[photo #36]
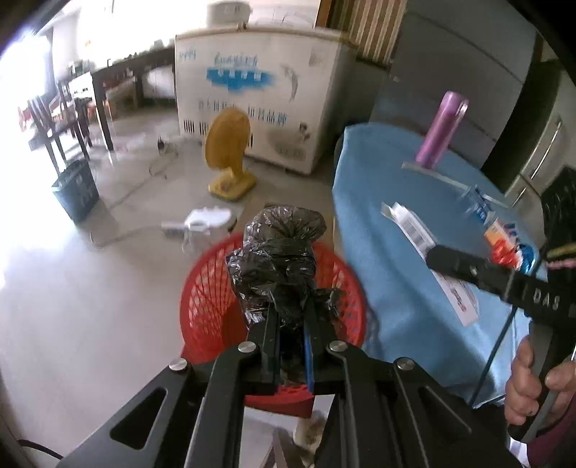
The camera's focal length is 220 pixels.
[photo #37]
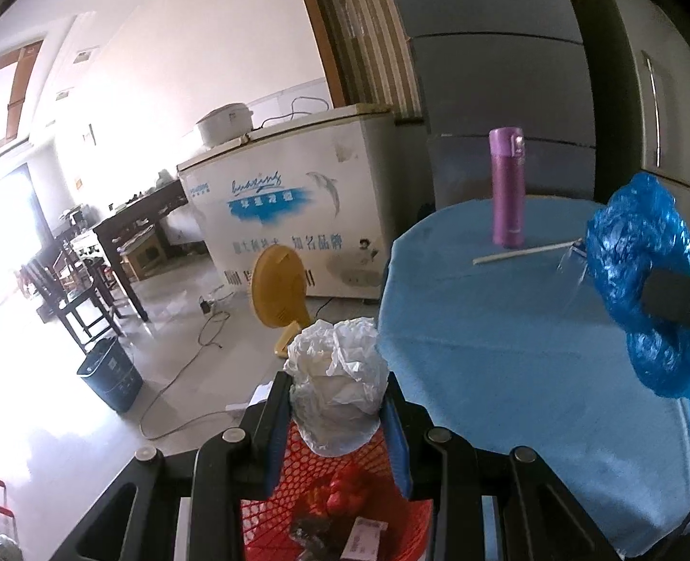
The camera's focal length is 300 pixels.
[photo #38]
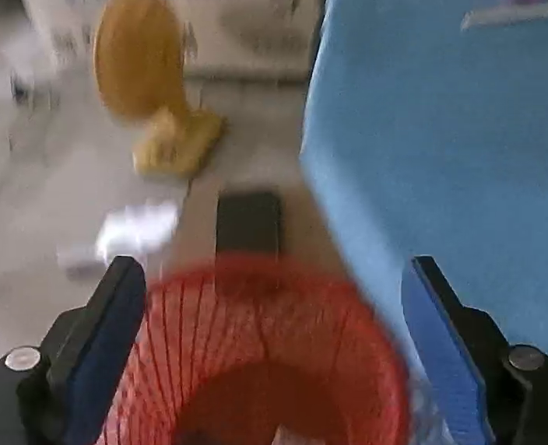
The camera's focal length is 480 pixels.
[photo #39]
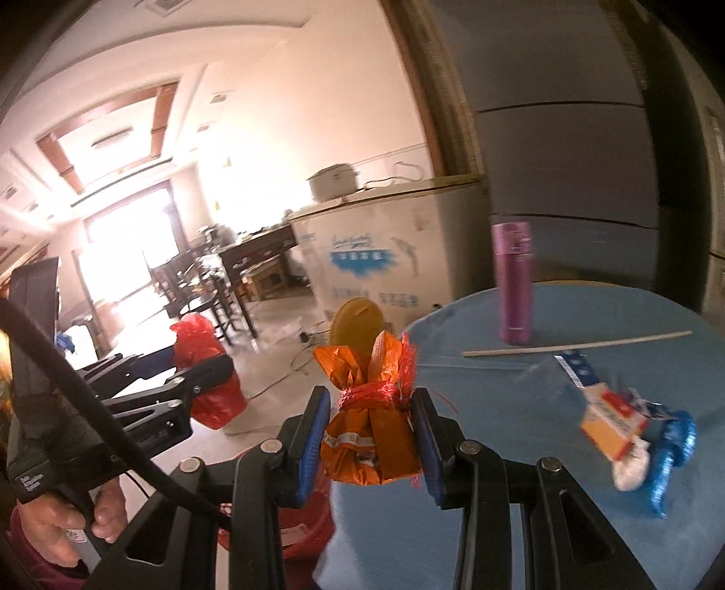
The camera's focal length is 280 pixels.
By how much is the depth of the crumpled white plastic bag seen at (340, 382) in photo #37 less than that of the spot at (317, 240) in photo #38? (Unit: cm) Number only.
44.3
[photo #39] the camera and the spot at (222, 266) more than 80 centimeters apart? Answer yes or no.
Yes.
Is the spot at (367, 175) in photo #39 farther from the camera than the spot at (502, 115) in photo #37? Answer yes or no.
Yes.
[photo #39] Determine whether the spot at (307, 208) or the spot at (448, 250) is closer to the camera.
spot at (448, 250)
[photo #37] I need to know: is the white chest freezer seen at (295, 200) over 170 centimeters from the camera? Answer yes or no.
No.
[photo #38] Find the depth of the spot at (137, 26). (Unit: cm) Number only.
99.8
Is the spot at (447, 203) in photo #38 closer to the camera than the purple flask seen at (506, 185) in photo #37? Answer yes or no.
Yes.
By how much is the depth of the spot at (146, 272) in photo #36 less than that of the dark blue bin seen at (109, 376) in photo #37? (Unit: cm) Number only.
17.0
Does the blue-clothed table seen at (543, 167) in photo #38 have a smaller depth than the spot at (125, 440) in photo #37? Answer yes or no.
Yes.
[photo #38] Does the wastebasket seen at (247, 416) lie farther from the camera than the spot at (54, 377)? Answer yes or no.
Yes.
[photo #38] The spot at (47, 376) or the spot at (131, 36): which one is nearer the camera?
spot at (47, 376)
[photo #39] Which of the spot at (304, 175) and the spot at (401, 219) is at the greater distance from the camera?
spot at (304, 175)
